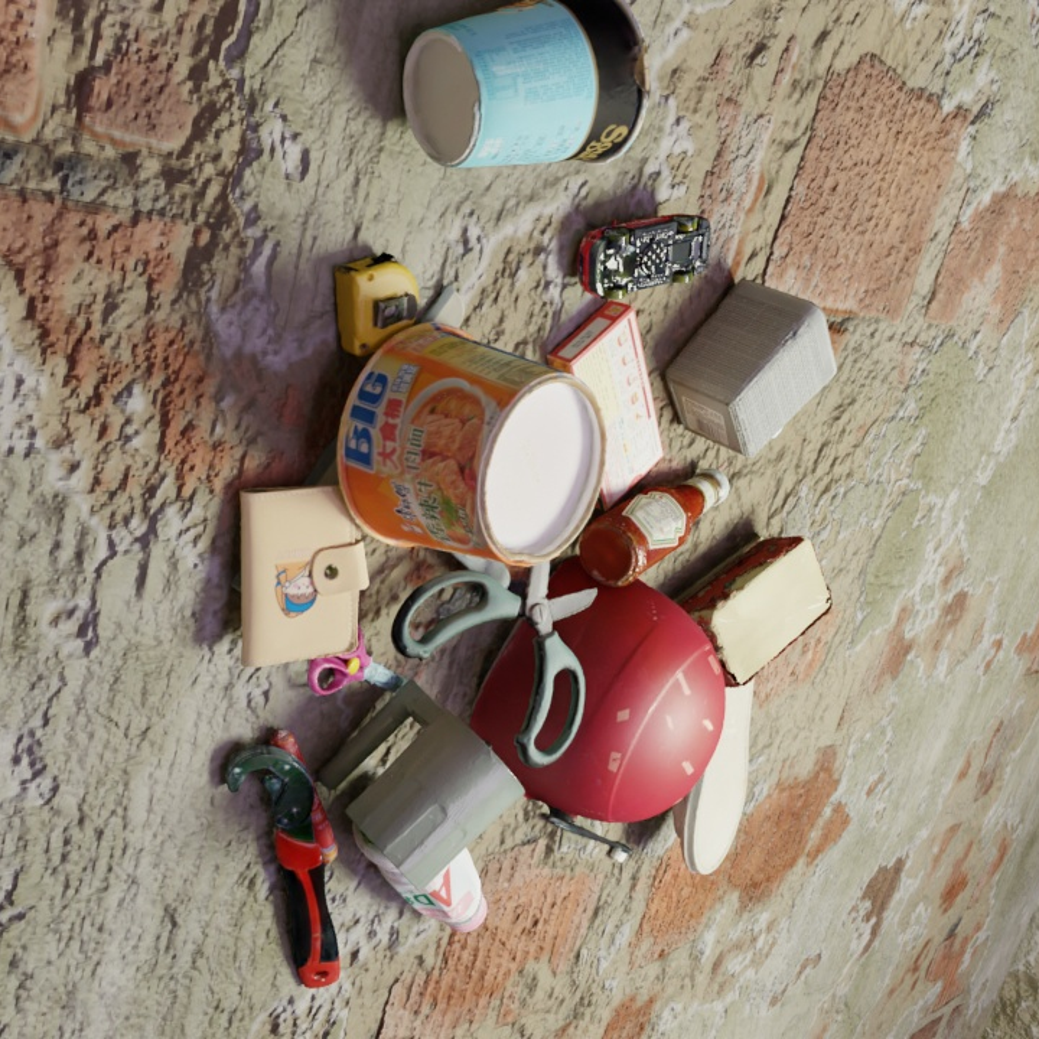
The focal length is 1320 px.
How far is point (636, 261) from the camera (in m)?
0.964
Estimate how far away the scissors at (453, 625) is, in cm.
96.8
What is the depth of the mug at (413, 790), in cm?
95.3
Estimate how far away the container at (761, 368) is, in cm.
111.4
